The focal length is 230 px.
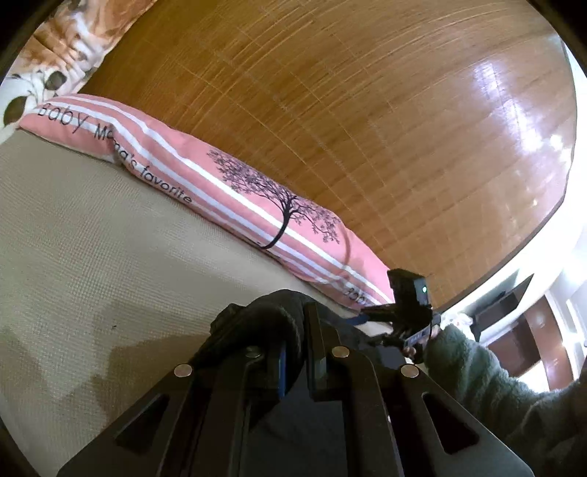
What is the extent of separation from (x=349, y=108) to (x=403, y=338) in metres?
0.406

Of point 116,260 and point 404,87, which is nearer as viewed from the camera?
point 116,260

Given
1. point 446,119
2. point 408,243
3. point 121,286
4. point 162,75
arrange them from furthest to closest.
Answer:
1. point 408,243
2. point 446,119
3. point 162,75
4. point 121,286

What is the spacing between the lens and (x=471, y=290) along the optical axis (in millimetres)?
843

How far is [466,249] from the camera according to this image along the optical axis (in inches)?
27.31

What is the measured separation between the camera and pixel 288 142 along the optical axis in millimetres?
403

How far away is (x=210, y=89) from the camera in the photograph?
0.301 m

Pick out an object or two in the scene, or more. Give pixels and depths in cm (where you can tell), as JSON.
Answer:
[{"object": "floral pillow", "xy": [73, 33]}, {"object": "long pink striped pillow", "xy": [228, 182], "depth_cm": 26.1}, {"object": "beige woven cover", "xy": [110, 248], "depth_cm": 16.0}]

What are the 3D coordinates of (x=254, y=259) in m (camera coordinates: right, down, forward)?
(-0.058, 0.017, 0.320)

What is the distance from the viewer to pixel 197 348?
0.186m

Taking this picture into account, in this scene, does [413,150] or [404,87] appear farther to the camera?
[413,150]

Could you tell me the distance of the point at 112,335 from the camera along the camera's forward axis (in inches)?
5.02

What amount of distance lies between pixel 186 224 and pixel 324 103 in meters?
0.314

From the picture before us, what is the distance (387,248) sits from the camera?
651mm

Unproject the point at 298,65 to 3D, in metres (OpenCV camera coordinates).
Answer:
(0.007, -0.310, 0.292)

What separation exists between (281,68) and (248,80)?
0.196 ft

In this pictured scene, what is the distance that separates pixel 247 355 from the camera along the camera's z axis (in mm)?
77

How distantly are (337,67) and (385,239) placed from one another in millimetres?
477
